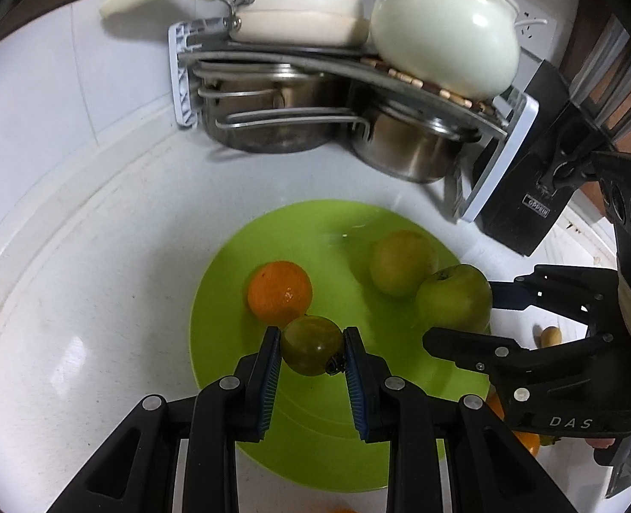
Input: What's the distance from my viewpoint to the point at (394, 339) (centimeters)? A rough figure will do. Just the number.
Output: 17
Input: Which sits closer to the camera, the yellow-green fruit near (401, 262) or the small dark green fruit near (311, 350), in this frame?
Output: small dark green fruit
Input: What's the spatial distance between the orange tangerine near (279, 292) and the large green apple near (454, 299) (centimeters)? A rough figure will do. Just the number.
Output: 10
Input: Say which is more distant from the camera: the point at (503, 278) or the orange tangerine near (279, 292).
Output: point at (503, 278)
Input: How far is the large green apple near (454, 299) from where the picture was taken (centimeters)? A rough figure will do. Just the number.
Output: 13
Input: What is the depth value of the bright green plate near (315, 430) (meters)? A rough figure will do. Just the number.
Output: 0.13
